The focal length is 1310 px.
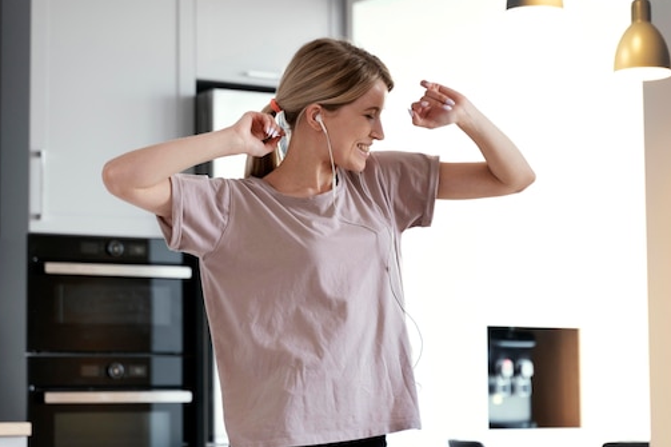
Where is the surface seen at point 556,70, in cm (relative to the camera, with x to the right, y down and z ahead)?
(85, -59, 508)

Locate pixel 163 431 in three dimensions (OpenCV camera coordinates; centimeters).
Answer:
(-55, 67, 423)

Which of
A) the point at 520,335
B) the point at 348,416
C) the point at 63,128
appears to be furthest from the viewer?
the point at 520,335

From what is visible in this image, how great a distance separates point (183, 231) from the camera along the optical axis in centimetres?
203

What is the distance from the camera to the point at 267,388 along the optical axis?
1.98m

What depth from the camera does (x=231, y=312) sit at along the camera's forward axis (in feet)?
6.69

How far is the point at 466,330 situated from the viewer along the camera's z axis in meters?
4.61

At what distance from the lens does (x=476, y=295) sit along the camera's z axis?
15.3ft

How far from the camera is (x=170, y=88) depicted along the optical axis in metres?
4.38

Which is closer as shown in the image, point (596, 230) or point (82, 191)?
point (82, 191)

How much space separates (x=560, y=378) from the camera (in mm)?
5288

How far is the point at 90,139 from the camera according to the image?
422 centimetres

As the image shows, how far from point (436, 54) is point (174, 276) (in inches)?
46.5

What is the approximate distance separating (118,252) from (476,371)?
52.3 inches

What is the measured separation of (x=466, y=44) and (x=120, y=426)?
68.9 inches

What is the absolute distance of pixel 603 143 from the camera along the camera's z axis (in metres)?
5.30

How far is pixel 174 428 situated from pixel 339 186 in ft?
7.50

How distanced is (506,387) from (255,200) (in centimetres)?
298

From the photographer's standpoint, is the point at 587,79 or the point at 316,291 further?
the point at 587,79

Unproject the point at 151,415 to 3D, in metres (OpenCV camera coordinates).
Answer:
(-0.59, 0.62, 4.21)

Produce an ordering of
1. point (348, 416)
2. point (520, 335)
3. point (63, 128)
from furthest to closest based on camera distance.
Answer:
1. point (520, 335)
2. point (63, 128)
3. point (348, 416)

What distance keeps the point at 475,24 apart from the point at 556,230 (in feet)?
3.46
